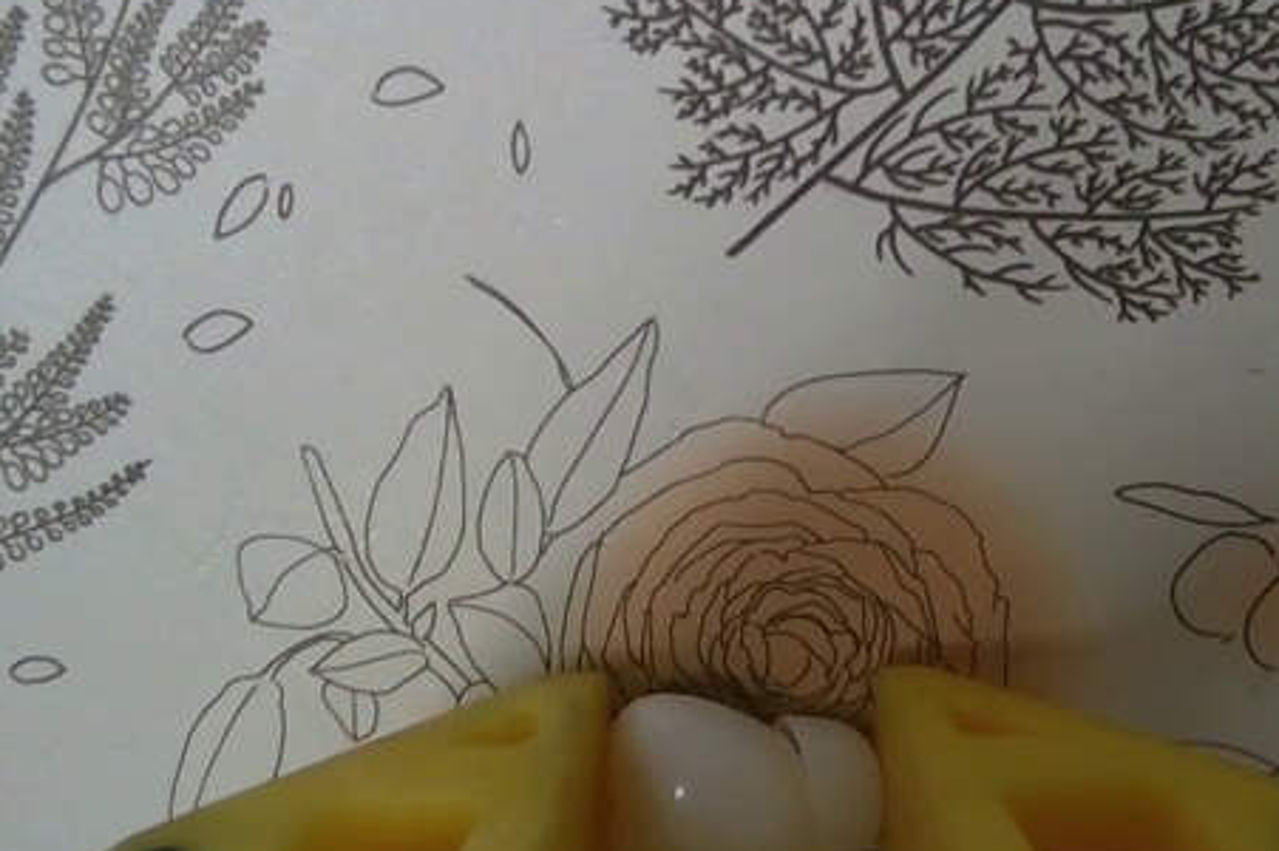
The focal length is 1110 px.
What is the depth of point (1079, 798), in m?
0.07
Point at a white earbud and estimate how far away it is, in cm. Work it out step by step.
Pixel: (710, 798)
Opposite edges: (611, 836), (877, 836)
Size in the image = 877 - 611 = 266 px
Physical size ≈ 2.1 cm
Distance = focal length · physical size / size in the image = 1110 · 2.1 / 266 = 8.8 cm
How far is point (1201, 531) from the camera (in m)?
0.09
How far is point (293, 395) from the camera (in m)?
0.09
